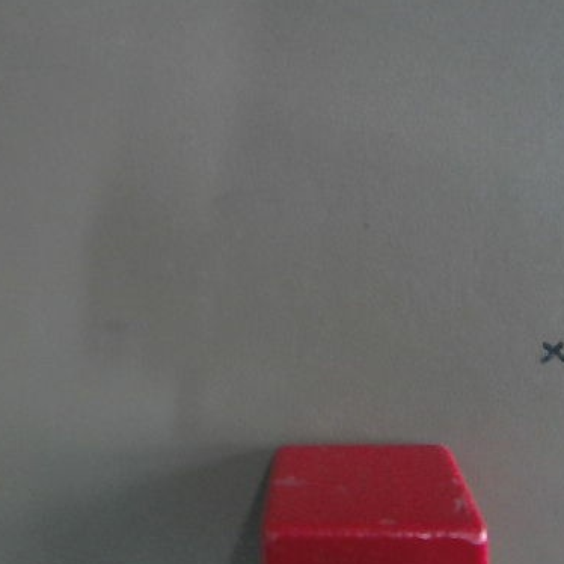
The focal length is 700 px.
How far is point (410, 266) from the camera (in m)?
0.198
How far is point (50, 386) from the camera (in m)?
0.203
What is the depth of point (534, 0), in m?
0.194
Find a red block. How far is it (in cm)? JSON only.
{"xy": [352, 508], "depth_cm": 16.3}
